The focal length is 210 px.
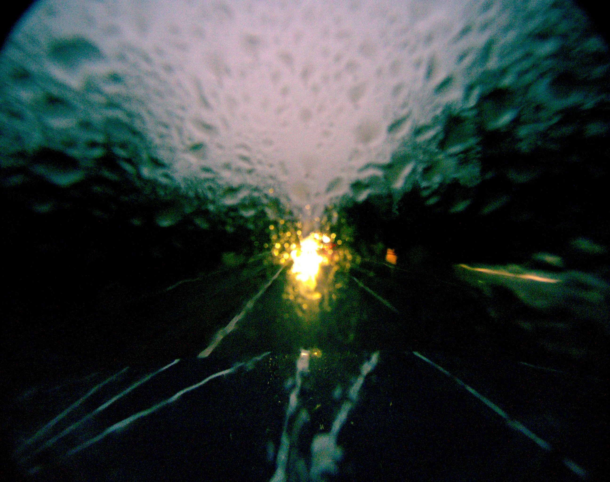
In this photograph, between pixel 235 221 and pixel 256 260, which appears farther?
pixel 235 221

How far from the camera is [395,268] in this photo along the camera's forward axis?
41.7 ft

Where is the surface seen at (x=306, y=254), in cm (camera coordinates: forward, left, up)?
(3216, 1, -160)

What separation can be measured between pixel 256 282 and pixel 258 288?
1597 millimetres

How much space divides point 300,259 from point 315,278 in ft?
35.7

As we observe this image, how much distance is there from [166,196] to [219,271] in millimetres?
6197

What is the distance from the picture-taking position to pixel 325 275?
1022 centimetres

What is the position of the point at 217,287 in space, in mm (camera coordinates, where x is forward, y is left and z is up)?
(8760, 3622, -1808)

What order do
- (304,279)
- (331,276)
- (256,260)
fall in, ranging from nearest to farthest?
(304,279)
(331,276)
(256,260)

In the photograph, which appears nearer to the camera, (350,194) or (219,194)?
(219,194)

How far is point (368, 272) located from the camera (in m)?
10.9

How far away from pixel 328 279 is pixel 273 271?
454cm

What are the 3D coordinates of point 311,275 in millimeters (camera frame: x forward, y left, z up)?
(10490, -259, -1551)

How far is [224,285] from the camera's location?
9.10 meters

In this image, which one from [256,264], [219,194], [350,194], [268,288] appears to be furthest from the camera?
[350,194]

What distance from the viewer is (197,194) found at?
72400mm

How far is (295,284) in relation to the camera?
27.4ft

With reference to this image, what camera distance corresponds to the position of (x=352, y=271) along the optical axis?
452 inches

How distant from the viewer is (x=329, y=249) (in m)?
35.6

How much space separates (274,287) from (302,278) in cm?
219

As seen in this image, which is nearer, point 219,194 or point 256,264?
point 256,264

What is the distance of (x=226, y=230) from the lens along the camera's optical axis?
28535mm

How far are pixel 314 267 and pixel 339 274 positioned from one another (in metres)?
3.07
